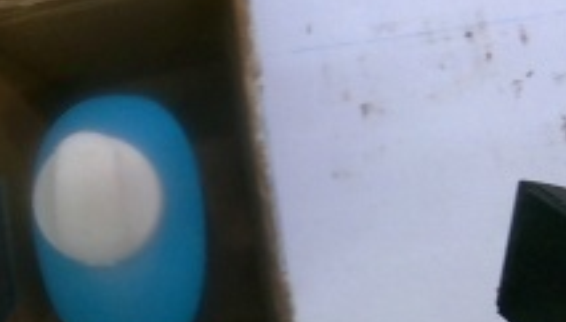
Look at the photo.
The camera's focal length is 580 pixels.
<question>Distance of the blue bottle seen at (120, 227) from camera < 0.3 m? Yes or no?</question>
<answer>yes</answer>
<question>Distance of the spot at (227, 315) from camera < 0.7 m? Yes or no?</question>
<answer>yes</answer>
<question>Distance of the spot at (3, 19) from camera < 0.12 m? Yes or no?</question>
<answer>no</answer>
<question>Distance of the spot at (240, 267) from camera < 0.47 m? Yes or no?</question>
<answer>yes</answer>
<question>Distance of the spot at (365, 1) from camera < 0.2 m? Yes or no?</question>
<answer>no</answer>
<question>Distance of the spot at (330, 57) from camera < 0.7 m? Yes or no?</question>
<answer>yes</answer>
